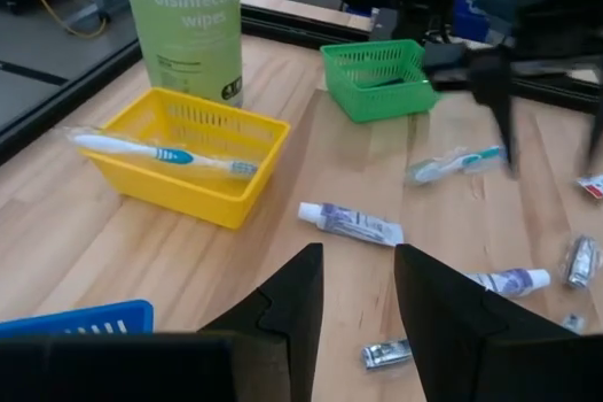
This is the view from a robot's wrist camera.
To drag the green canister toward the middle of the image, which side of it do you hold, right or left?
right
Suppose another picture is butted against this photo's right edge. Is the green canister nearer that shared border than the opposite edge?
no
